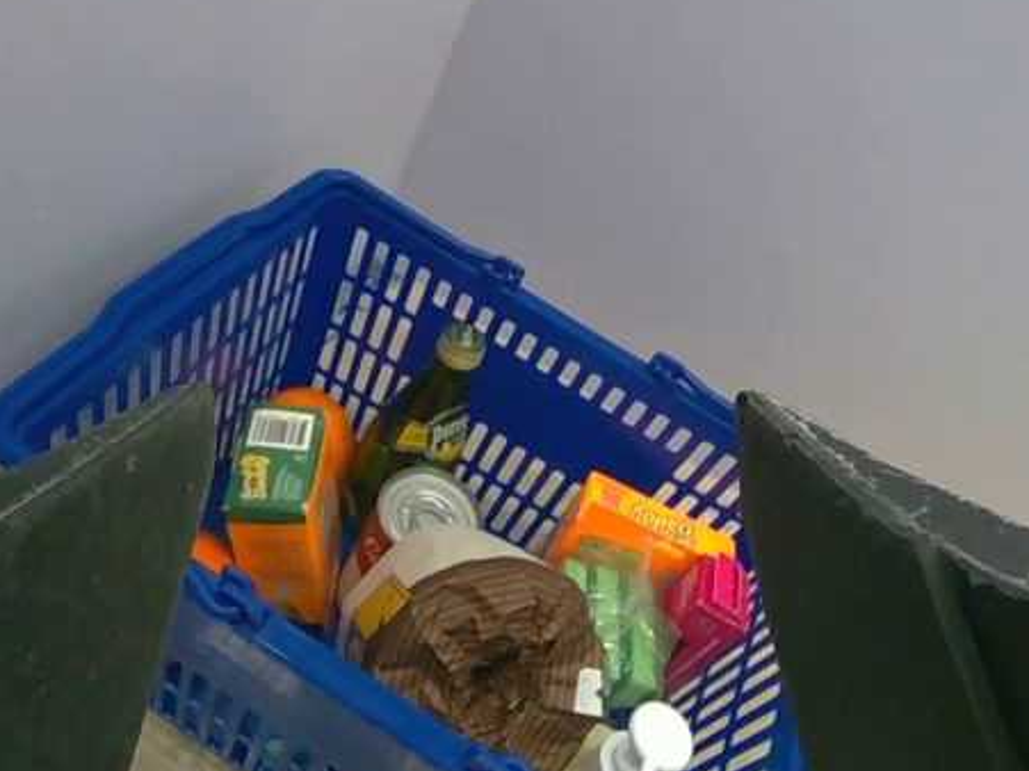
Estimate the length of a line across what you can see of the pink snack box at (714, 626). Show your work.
Physical span ≈ 4.2 cm
Edge pixels: (674, 626), (749, 626)
Span in the image = 749 - 674 = 75 px
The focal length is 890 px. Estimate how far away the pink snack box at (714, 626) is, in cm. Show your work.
Distance = focal length · physical span / span in the image = 890 · 4.2 / 75 = 49.8 cm
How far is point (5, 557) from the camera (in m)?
0.087
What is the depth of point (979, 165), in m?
0.606
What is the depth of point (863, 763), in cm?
9.5
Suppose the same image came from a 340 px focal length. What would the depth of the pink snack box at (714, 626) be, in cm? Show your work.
Distance = focal length · physical span / span in the image = 340 · 4.2 / 75 = 19.0 cm
